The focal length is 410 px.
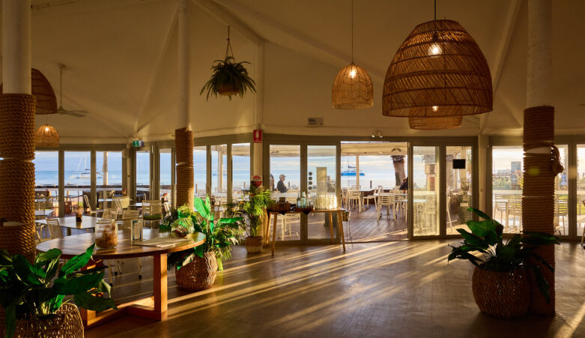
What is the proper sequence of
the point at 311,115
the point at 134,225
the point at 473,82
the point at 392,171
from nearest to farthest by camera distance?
the point at 473,82 → the point at 134,225 → the point at 311,115 → the point at 392,171

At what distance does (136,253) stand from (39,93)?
285 centimetres

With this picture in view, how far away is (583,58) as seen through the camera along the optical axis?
5727mm

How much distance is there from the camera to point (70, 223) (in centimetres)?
622

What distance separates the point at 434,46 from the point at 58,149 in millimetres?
11878

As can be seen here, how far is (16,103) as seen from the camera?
320 cm

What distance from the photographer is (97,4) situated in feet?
21.0

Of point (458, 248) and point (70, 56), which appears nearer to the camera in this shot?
point (458, 248)

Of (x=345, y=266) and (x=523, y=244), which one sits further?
(x=345, y=266)

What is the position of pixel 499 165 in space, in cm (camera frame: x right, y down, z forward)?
(470, -9, 931)

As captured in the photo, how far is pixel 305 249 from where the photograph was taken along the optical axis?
27.1 feet

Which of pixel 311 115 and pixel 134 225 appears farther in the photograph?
pixel 311 115

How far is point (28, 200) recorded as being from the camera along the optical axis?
327 centimetres

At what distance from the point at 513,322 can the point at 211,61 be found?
268 inches

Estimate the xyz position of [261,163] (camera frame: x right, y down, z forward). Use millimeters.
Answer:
(-632, -108, 8422)

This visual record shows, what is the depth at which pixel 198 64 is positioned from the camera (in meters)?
8.37

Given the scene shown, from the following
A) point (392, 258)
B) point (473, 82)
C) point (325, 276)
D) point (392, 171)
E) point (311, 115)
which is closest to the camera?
point (473, 82)

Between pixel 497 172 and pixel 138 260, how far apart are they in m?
7.77

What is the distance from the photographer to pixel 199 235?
510 cm

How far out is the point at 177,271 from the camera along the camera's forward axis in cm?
541

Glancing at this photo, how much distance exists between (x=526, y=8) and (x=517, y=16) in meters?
0.17

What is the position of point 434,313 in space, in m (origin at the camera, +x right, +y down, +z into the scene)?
(1.57, 1.60, 4.52)

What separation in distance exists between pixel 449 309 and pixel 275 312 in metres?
1.99
